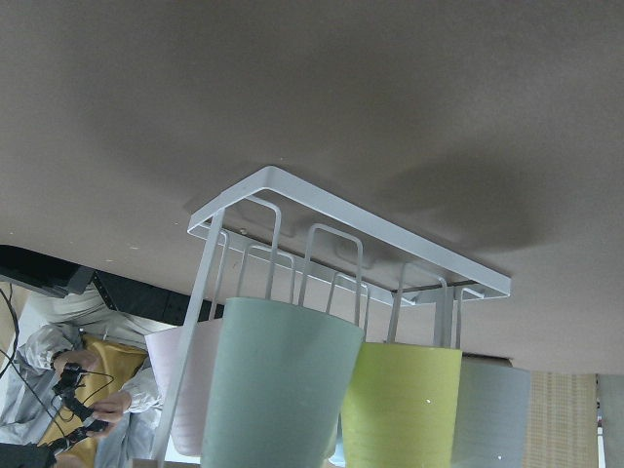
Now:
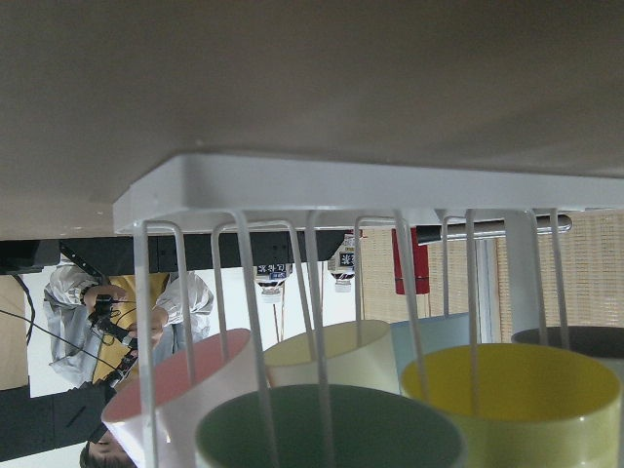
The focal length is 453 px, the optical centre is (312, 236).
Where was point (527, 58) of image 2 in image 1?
[402, 140]
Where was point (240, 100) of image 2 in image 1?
[308, 137]
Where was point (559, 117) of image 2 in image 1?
[428, 182]
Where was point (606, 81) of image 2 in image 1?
[434, 160]
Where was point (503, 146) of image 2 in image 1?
[413, 204]
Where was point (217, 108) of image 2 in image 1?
[298, 139]
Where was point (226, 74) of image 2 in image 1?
[309, 123]
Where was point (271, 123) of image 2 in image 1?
[314, 153]
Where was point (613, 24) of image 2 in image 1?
[421, 131]
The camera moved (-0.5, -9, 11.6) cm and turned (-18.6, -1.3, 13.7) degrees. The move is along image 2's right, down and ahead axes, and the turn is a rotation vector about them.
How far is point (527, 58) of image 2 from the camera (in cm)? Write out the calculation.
Same point in image 1: (402, 140)
Lens distortion: small
Corrected for the turn = (402, 140) rotated by (18.6, 1.3, -13.7) degrees = (378, -55)
Disparity in x = 378 - 527 = -149 px
Pixels from centre = 378 - 312 = 66 px
Depth = (focal length * move right - pixels from centre * move ahead) / disparity = (453 * (-0.5) - 66 * 11.6) / (-149) = (-226.5 - 765.6) / (-149) = -992.1 / (-149) = 6.7 cm
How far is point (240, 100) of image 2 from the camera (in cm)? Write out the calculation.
Same point in image 1: (308, 137)
Lens distortion: small
Corrected for the turn = (308, 137) rotated by (18.6, 1.3, -13.7) degrees = (273, -30)
Disparity in y = -30 - 100 = -130 px
Pixels from centre = -30 - 236 = -266 px
Depth = (focal length * move down - pixels from centre * move ahead) / disparity = (453 * (-9) - (-266) * 11.6) / (-130) = (-4077 - (-3085.6)) / (-130) = -991.4 / (-130) = 7.6 cm
